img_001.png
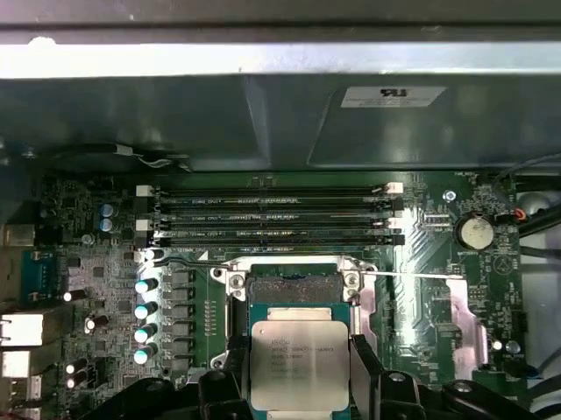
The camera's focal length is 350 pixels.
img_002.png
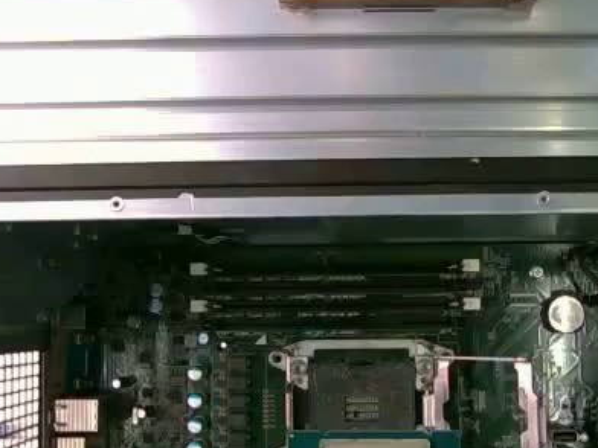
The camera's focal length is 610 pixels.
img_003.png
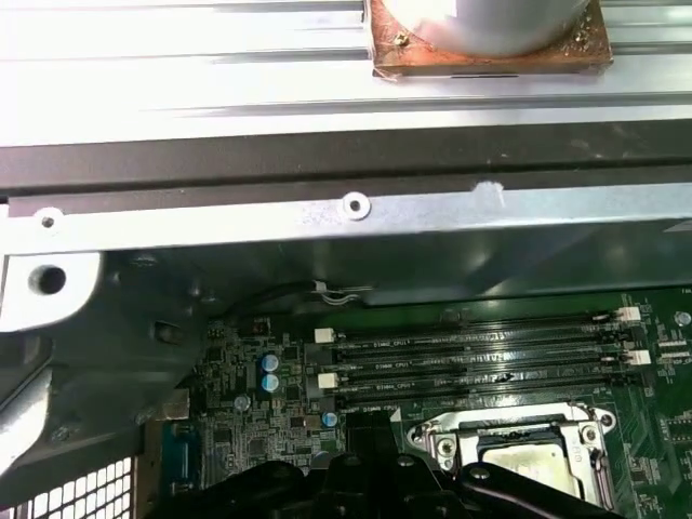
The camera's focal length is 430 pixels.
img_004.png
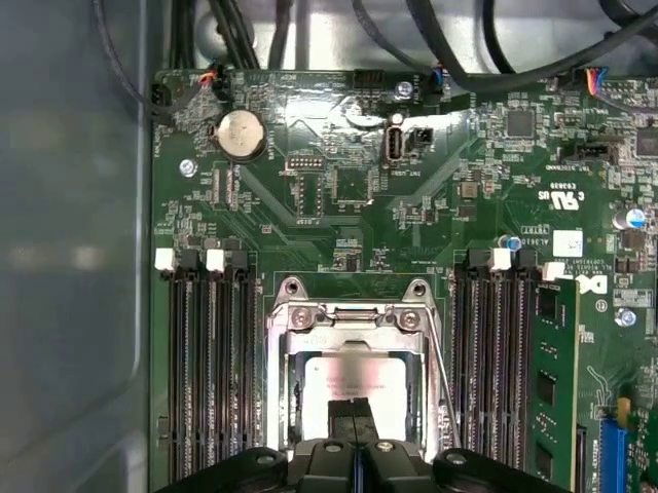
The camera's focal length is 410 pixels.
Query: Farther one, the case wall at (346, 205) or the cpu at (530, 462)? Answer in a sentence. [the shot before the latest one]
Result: The farther one is the cpu.
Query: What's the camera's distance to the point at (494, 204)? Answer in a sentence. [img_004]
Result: I'd say 0.180 metres.
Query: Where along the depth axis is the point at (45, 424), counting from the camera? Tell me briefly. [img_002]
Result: 0.307 metres or so.
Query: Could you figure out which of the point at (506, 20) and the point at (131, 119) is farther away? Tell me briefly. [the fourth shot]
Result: the point at (506, 20)
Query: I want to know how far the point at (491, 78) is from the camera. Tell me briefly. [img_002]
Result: Roughly 0.372 metres from the viewpoint.
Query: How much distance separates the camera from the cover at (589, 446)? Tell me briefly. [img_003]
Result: About 0.200 metres.
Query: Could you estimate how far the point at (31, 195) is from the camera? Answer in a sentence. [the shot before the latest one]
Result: I'd estimate 0.073 metres.
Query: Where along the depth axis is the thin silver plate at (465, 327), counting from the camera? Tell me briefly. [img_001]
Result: Looks like 0.163 metres.
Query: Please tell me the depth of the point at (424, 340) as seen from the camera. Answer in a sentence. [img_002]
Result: The camera is 0.329 metres from the point at (424, 340).
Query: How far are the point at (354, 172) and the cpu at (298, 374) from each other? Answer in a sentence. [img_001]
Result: I'd say 0.124 metres.
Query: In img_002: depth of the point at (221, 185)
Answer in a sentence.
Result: I'd estimate 0.199 metres.
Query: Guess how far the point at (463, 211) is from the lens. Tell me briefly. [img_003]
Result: Roughly 0.072 metres.
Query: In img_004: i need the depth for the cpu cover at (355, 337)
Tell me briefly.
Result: About 0.173 metres.
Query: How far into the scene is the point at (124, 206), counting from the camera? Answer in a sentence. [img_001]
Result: I'd say 0.219 metres.
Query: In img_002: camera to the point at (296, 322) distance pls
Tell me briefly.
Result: Around 0.338 metres.
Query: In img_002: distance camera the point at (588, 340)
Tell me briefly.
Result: Maybe 0.323 metres.
